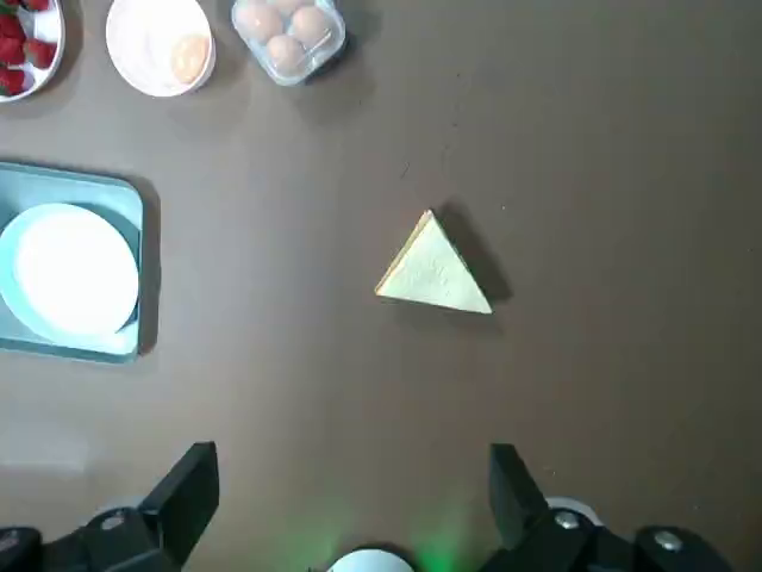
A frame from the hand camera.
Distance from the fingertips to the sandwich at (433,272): 16 inches.
